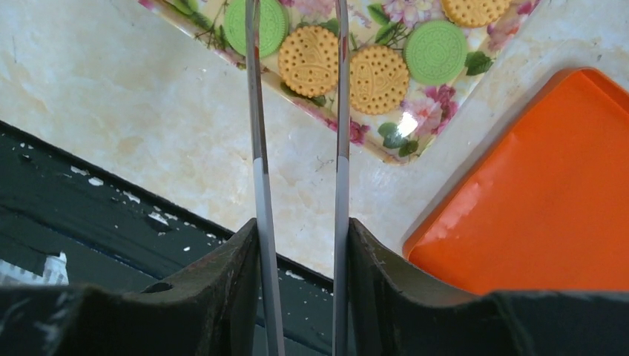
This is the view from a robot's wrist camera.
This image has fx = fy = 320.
| which closer to hand, the green cookie at (435, 50) or the orange cookie at (378, 70) | orange cookie |
| the floral tray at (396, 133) fingertip range (mm) | 137 |
